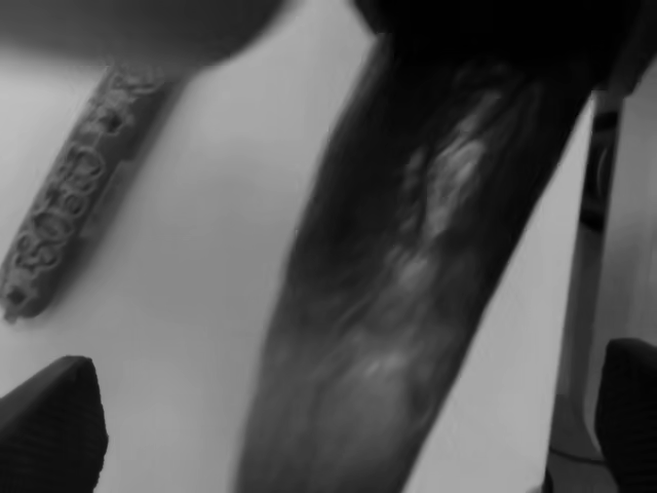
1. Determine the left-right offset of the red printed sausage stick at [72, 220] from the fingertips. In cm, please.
left by 11.4 cm
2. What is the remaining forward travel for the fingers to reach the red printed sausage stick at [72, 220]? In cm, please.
approx. 15.7 cm
